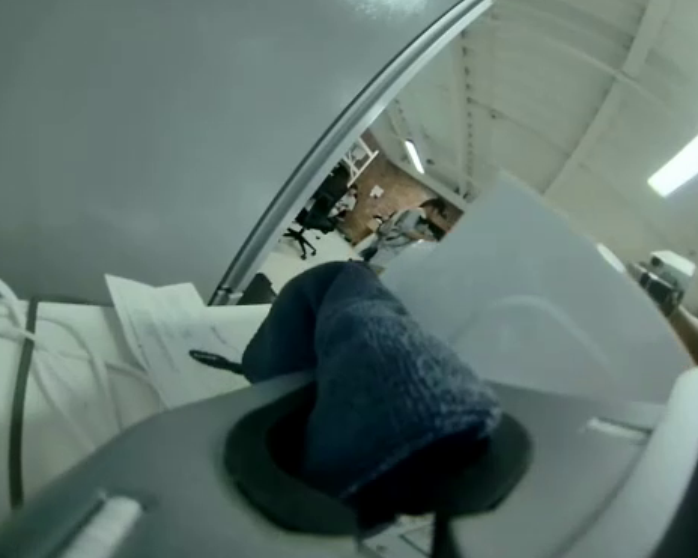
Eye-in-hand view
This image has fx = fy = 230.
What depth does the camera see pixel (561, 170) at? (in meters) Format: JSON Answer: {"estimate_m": 1.647}
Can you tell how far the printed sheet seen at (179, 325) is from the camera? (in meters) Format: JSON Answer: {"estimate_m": 0.192}
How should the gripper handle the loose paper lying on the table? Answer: Pinch it lightly by an edge and lift slowly so it doesn't crease or tear.
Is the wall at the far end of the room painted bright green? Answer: No, it's brownish, like brick.
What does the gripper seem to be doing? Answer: Holding or moving a piece of fabric.
